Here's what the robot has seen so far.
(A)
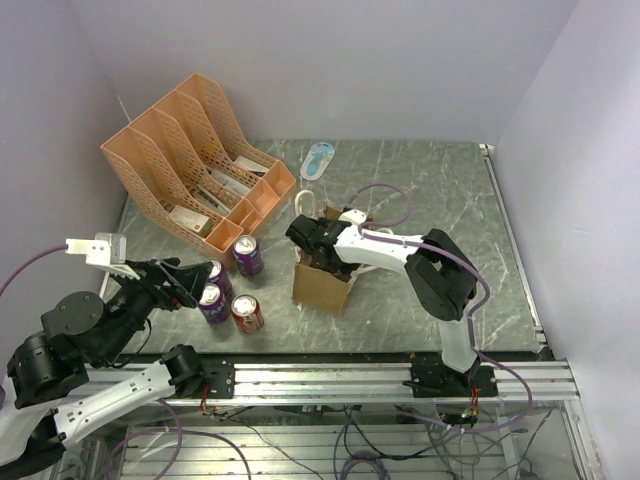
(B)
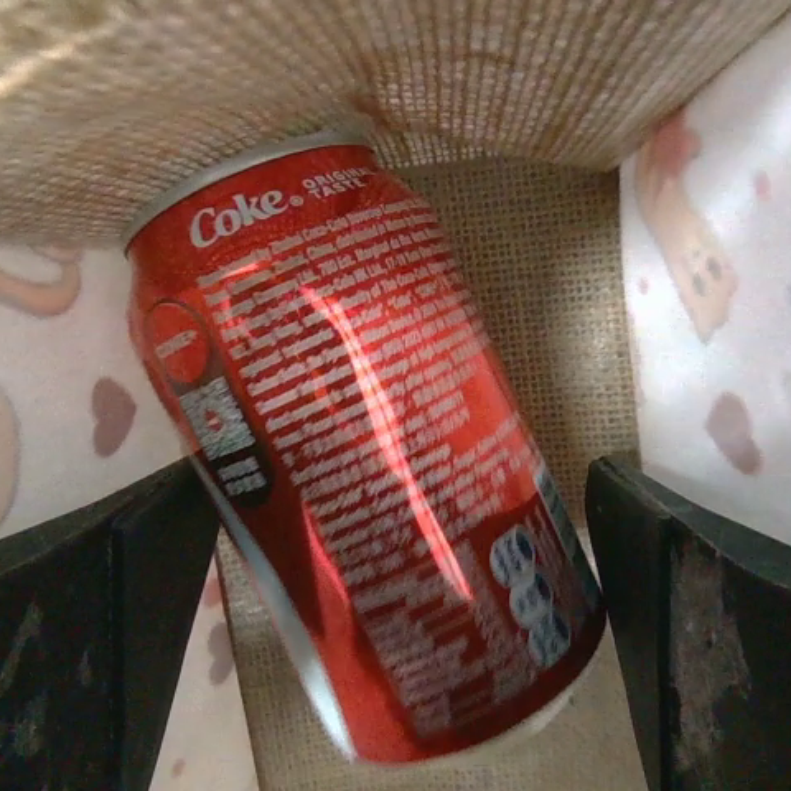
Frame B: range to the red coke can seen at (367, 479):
4.2 in
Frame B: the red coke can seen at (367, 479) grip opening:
2.2 in
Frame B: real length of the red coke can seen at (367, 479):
4.1 in
